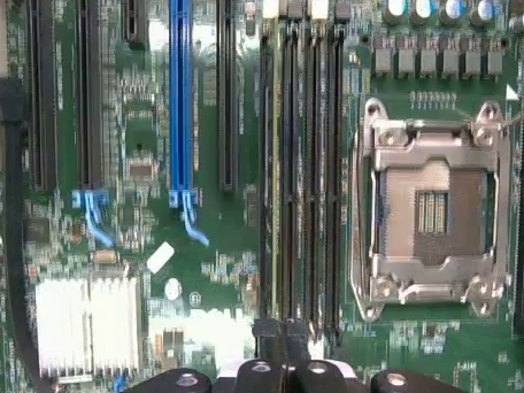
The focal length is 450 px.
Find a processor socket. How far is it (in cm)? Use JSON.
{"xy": [428, 178], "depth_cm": 21.0}
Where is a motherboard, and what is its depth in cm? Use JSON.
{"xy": [269, 100], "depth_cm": 20.6}
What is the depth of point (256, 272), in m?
0.212
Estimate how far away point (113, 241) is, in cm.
19.5
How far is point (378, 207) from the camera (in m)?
0.210
